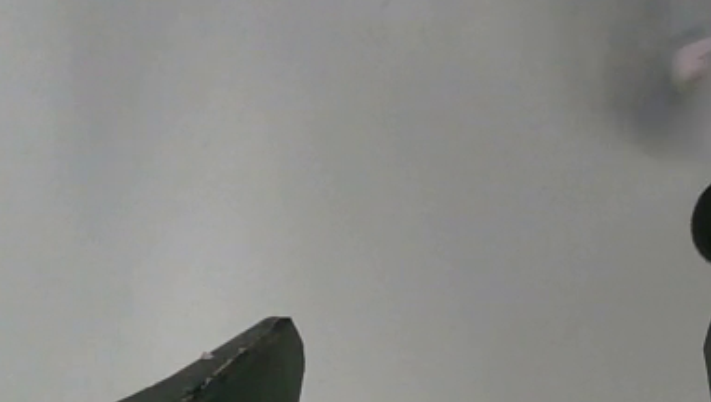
Looking through the camera, the surface at (274, 54) is about 279 millimetres away.
The z-distance from the camera to the surface at (26, 399) is 267 millimetres.
The range from the camera to the table seen at (460, 211) is 315 millimetres.
The image puts the surface at (551, 319) at a depth of 342 millimetres.
